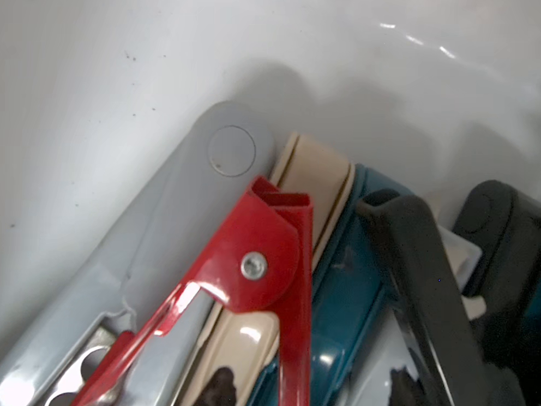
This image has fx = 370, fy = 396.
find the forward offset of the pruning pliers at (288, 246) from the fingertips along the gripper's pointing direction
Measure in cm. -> I'd say 2.0cm.
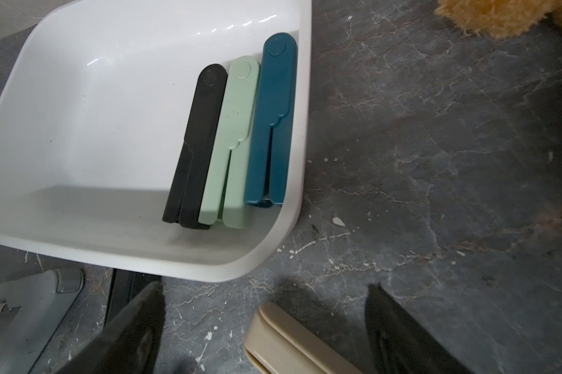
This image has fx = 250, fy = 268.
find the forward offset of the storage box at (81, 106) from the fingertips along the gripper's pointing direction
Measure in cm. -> I'd say 25.5cm.
